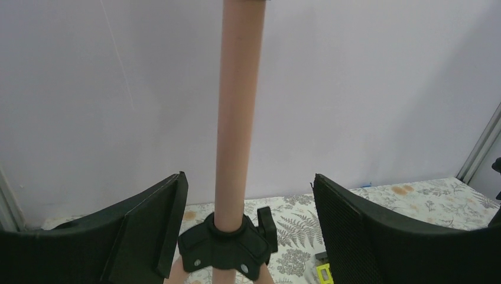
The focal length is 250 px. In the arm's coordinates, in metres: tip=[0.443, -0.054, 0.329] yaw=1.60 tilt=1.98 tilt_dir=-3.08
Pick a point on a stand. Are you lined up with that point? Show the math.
Stand: pixel (218, 239)
Where the gripper would land if lowered straight down: (248, 176)
Error right in the picture ≈ -0.016 m
Error up in the picture ≈ -0.004 m
Picture right, in the arm's axes = (cos(yaw), sin(yaw)) = (cos(1.60), sin(1.60)) = (-0.029, 1.000)
Picture up, in the arm's axes = (-sin(yaw), cos(yaw)) = (-1.000, -0.029)
Move = error right × picture right + error up × picture up = -0.016 × (-0.029, 1.000) + (-0.004) × (-1.000, -0.029) = (0.004, -0.016) m
Target = tip + move = (0.443, -0.054) + (0.004, -0.016) = (0.447, -0.070) m
Distance to move = √(0.004² + (-0.016)²) = 0.016 m
Lined up (within 0.02 m)? 0.016 < 0.02, so yes
